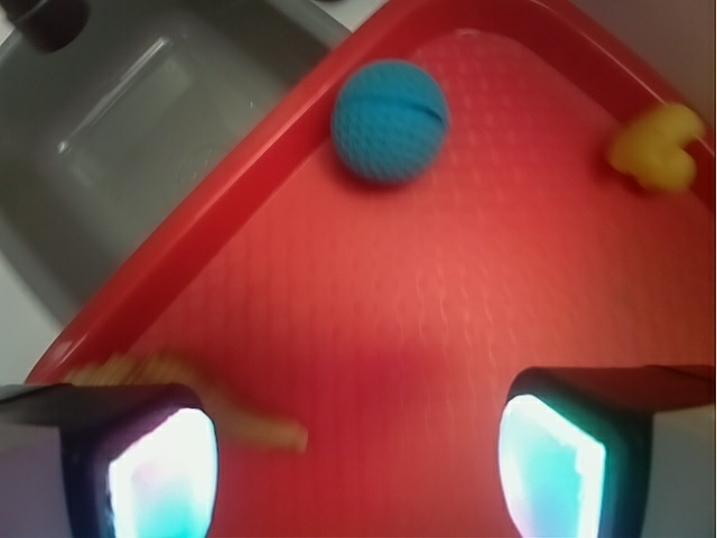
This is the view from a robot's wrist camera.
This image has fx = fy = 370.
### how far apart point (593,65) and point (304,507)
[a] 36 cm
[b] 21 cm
b

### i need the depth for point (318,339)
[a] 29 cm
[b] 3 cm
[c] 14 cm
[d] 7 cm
c

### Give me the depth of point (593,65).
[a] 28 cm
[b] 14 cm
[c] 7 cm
b

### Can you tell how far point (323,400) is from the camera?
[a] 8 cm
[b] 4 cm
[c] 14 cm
c

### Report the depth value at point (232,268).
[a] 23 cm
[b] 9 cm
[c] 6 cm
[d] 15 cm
d

